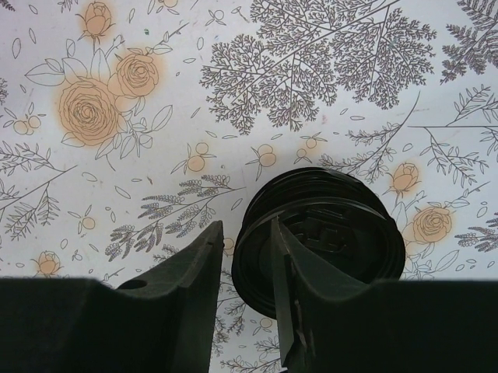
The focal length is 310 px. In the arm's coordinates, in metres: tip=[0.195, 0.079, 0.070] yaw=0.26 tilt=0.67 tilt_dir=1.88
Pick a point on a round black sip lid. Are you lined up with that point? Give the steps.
Round black sip lid: at (336, 217)
Going straight down, the gripper lands at: (247, 221)
Gap right in the picture ≈ 0.047 m
Gap up in the picture ≈ 0.002 m
Picture right, in the arm's axes = (cos(yaw), sin(yaw)) = (cos(0.26), sin(0.26)) = (0.966, 0.257)
Picture up, in the arm's axes = (-sin(yaw), cos(yaw)) = (-0.257, 0.966)
Move = gap right * picture right + gap up * picture up = 0.047 * (0.966, 0.257) + 0.002 * (-0.257, 0.966) = (0.045, 0.014) m
New position = tip + move = (0.195, 0.079) + (0.045, 0.014) = (0.240, 0.093) m
Length of the move = sqrt(0.045^2 + 0.014^2) = 0.047 m
Lined up (within 0.02 m)? 0.047 >= 0.02, so no
